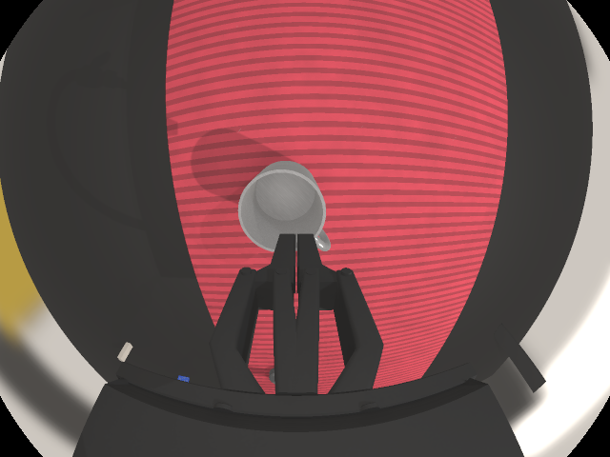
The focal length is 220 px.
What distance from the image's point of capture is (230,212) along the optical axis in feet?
1.003

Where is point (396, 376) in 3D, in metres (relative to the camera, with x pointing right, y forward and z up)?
(0.295, 0.537, -0.475)

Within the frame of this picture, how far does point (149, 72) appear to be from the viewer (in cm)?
78.8

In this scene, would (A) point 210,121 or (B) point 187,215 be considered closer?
(A) point 210,121

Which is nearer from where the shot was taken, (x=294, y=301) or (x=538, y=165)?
(x=294, y=301)

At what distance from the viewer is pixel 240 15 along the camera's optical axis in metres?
0.189

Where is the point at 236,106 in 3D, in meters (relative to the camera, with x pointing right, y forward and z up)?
(-0.091, 0.247, 0.163)

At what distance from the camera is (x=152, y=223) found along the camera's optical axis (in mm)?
1154

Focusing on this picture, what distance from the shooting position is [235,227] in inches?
12.39

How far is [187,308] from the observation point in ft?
4.720

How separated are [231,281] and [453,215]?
0.410 metres

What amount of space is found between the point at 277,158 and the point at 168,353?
2.472 m

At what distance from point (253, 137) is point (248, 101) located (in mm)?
51

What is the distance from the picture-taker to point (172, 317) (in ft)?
4.859

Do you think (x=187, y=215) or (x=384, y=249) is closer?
(x=187, y=215)

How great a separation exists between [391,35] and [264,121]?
232mm

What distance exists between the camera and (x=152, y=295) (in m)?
1.386
